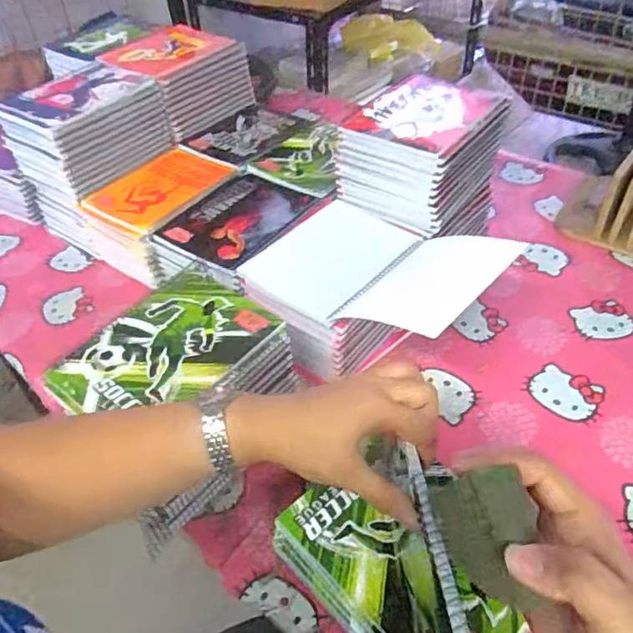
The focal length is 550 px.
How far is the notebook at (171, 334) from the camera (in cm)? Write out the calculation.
Edge pixels: (44, 374), (290, 349)
Actual span: about 25.5 cm
Apparent span = sqrt((290 - 44)^2 + (374 - 349)^2) = 247 px
Distance from the camera = focal length * actual span / apparent span = 550 * 25.5 / 247 = 56.8 cm
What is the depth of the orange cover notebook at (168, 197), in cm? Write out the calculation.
Edge pixels: (80, 207), (236, 171)
Actual span: about 24.8 cm
Apparent span = sqrt((236 - 80)^2 + (207 - 171)^2) = 160 px
Distance from the camera = focal length * actual span / apparent span = 550 * 24.8 / 160 = 85.2 cm
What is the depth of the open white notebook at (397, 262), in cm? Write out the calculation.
Edge pixels: (239, 275), (525, 244)
Actual span: about 34.2 cm
Apparent span = sqrt((525 - 239)^2 + (275 - 244)^2) = 288 px
Distance from the camera = focal length * actual span / apparent span = 550 * 34.2 / 288 = 65.3 cm
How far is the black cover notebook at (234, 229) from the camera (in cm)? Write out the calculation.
Edge pixels: (152, 241), (318, 199)
Actual span: about 24.5 cm
Apparent span = sqrt((318 - 152)^2 + (241 - 199)^2) = 171 px
Distance from the camera = focal length * actual span / apparent span = 550 * 24.5 / 171 = 78.8 cm
